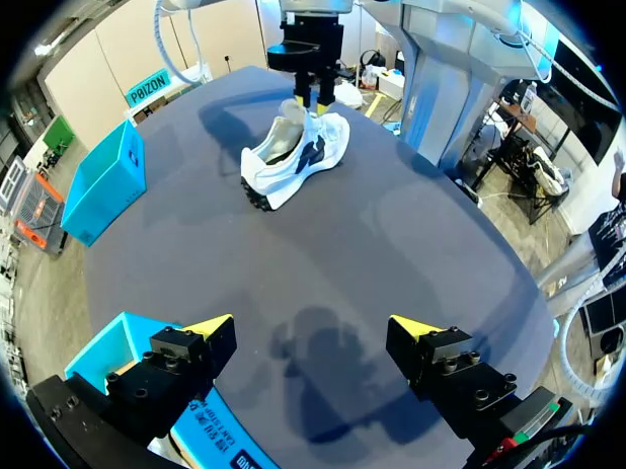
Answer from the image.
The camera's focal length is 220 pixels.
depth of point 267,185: 37.2 centimetres
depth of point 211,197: 43.2 centimetres
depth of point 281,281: 34.0 centimetres
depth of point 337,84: 211.4 centimetres
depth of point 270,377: 26.8 centimetres
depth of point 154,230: 40.2 centimetres
